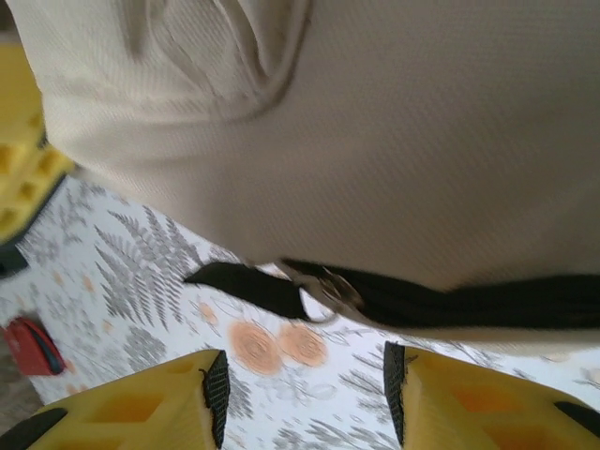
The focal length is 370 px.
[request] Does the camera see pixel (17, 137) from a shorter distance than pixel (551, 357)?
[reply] Yes
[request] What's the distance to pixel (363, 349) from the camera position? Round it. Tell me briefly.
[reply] Somewhere near 7 inches.
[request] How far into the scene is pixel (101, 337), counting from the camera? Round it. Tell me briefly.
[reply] Pixel (101, 337) sits about 14 inches away.
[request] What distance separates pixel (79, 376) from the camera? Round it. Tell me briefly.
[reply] It's 17 inches away.
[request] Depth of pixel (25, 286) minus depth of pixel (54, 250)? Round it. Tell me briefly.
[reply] It's 3 inches farther away.
